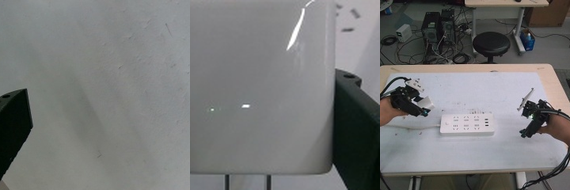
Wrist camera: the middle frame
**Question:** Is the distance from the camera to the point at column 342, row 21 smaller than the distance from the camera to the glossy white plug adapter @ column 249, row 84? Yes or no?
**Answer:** No

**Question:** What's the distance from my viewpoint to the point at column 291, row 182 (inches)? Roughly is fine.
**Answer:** 9 in

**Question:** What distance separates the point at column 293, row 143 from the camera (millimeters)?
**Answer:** 93 mm

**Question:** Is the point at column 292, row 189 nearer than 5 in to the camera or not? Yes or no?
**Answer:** No

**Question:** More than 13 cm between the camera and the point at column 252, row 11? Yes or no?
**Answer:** No

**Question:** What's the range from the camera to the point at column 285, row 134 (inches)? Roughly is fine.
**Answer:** 4 in

